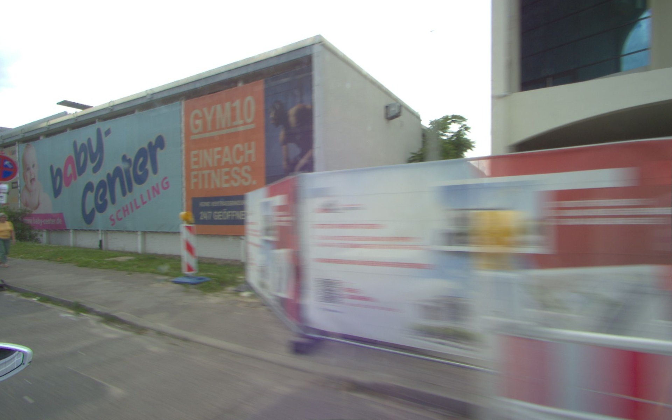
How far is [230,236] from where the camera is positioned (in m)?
15.2

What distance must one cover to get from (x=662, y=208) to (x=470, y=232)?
128 centimetres

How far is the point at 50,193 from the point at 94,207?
19.7 feet

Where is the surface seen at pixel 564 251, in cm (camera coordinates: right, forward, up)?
(179, 269, -26)

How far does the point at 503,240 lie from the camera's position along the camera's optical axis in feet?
4.83

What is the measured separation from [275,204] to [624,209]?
3889mm

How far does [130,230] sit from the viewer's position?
1908 cm

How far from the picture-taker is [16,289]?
7400 mm

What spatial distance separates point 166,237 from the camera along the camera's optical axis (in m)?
17.4

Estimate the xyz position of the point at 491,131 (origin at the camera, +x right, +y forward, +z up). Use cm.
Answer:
(417, 921, 220)

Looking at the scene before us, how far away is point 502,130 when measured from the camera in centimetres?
909

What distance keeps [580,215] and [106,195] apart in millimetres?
22658

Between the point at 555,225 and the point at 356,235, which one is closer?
the point at 555,225

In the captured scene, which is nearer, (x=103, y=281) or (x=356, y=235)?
(x=356, y=235)

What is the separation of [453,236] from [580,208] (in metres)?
0.98

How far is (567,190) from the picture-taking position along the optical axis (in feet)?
8.74

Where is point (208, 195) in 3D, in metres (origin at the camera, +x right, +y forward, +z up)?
(-5.71, 15.36, 0.89)

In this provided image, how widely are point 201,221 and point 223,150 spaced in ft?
10.9

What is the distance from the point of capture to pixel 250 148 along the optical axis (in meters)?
14.1

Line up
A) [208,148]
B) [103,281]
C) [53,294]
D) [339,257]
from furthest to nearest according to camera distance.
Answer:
[208,148] > [103,281] > [53,294] > [339,257]

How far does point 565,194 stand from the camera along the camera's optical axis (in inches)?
105

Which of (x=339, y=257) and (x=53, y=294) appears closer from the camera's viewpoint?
(x=339, y=257)

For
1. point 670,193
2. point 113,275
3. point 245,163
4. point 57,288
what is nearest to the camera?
point 670,193
